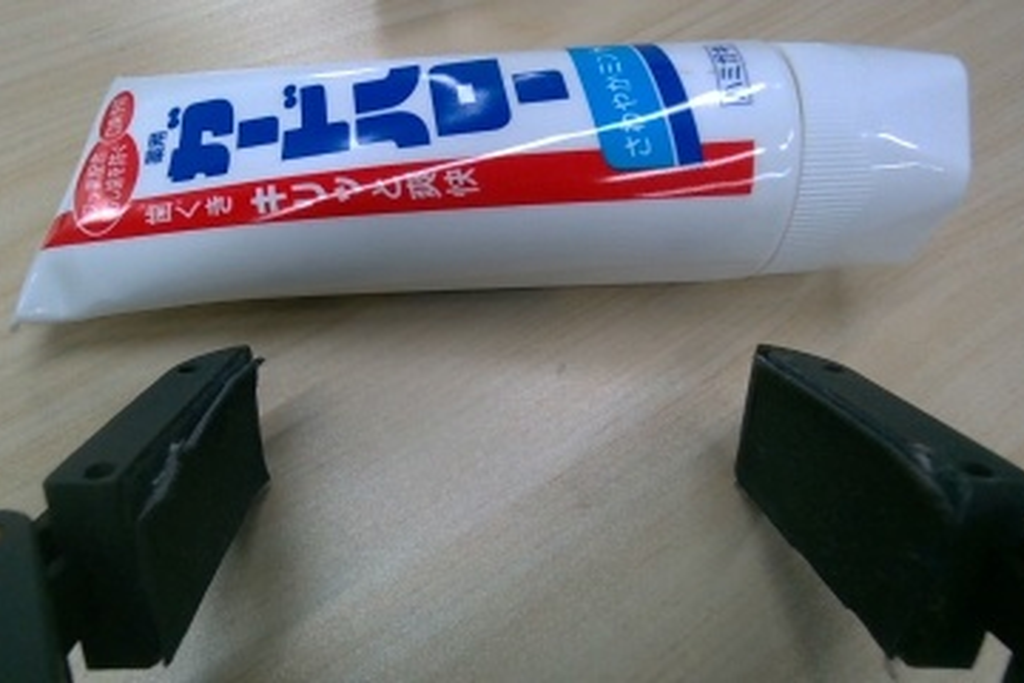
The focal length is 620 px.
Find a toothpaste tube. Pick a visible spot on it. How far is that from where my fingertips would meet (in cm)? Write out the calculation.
Where the fingertips would meet: pixel (493, 382), depth ≈ 11.4 cm
Toothpaste tube: pixel (715, 160), depth ≈ 9.5 cm
Ahead = object depth − fingertip depth = 9.5 − 11.4 = -1.9 cm
Right of the fingertips ≈ 3.3 cm
Down from the fingertips ≈ -3.5 cm
Total distance = √(ahead² + right² + down²) = √((-1.9)² + 3.3² + (-3.5)²) = 5.2 cm
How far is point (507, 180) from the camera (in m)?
0.096
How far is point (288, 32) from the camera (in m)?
0.158
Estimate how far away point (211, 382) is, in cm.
7.8
